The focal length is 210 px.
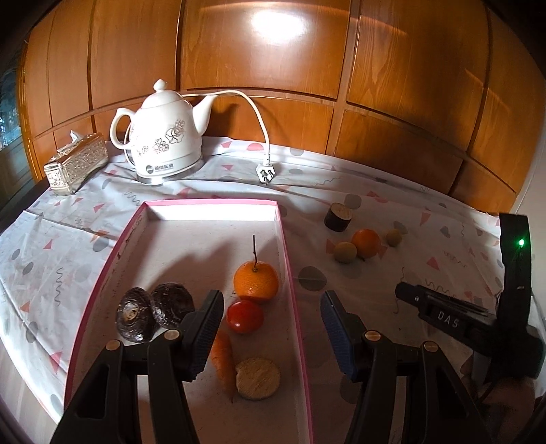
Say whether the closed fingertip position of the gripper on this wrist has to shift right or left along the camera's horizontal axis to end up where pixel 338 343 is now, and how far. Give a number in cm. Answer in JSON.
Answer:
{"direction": "right", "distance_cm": 2.9}

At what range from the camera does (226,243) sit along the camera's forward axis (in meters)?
0.24

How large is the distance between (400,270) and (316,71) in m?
0.41

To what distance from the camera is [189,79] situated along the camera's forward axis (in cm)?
36.3

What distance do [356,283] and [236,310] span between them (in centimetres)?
14.1

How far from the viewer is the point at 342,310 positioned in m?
0.09

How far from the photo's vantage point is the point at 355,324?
0.267 feet

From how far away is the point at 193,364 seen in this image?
0.208 ft

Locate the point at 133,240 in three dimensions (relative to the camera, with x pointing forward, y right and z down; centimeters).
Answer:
(22.0, -17.1, 0.4)

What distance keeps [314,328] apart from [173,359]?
14.3cm

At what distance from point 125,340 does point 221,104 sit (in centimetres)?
47.8

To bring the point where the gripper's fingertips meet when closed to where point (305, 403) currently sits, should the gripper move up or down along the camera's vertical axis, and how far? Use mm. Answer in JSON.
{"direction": "down", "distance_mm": 74}

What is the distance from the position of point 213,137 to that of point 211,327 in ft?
1.53

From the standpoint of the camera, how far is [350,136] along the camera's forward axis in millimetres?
413

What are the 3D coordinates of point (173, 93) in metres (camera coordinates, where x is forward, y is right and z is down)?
(0.289, -0.181, -0.269)

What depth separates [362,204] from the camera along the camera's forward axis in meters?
0.33

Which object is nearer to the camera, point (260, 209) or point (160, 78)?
point (260, 209)

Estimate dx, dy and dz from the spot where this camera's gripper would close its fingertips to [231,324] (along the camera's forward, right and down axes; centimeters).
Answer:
(2.5, -3.2, 3.4)

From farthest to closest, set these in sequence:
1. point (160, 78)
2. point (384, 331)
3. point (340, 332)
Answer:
point (160, 78), point (384, 331), point (340, 332)

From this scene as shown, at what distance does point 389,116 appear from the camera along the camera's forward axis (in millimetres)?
358

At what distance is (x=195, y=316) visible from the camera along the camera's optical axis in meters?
0.09

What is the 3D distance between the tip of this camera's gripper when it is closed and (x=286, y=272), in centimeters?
6.2

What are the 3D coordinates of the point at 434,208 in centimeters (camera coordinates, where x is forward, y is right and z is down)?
(38.3, 38.6, -7.0)

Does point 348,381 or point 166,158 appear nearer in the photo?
point 348,381

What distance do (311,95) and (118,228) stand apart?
443 millimetres

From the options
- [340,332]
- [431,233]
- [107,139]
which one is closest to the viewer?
[340,332]

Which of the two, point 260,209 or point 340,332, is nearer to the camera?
point 340,332
